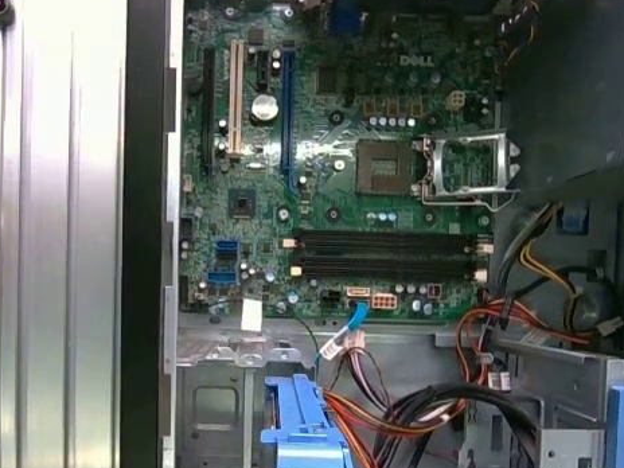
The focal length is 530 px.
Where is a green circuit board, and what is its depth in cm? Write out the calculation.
Position in the image: (394, 82)
Opposite edges: (331, 316), (341, 37)
Size in pixels = √((341 - 331)² + (316 - 37)²) = 279 px
Actual size ≈ 22.2 cm
Distance = focal length · actual size / size in pixels = 530 · 22.2 / 279 = 42.2 cm
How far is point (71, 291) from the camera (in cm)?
44.0
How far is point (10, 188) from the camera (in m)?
0.436
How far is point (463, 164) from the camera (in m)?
0.423
